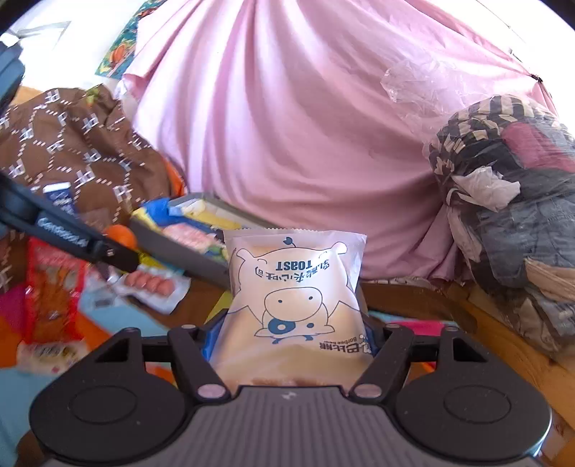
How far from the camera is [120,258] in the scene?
0.485 ft

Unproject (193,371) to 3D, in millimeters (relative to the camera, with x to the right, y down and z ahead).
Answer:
(-26, 33, 63)

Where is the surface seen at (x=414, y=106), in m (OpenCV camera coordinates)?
(0.262, -0.300, 0.459)

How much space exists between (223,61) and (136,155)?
1.075ft

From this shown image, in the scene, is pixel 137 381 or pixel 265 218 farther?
pixel 265 218

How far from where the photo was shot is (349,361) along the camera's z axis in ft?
0.302

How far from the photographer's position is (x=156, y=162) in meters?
0.431

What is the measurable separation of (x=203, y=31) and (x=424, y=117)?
1.891 feet

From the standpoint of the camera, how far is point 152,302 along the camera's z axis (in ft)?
0.877

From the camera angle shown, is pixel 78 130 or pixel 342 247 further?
pixel 78 130

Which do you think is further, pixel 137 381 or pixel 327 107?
pixel 327 107

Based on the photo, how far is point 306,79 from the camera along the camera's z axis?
52.1 cm

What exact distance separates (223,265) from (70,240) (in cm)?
21.8

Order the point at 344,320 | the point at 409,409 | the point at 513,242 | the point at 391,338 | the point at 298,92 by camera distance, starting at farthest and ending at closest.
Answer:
the point at 298,92
the point at 513,242
the point at 344,320
the point at 391,338
the point at 409,409

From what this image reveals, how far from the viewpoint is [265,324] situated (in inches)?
4.46

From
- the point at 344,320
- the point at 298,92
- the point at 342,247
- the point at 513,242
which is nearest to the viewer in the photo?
the point at 344,320

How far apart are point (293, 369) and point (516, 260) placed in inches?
15.37

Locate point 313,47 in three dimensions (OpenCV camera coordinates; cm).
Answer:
(5.8, -49.5, 51.6)

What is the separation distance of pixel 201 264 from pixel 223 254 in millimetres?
93

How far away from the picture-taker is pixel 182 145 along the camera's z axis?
52.5 centimetres

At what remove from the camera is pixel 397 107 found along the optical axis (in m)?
0.489

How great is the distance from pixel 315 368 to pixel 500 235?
39.9 centimetres

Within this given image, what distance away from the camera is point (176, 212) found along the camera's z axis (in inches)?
17.25
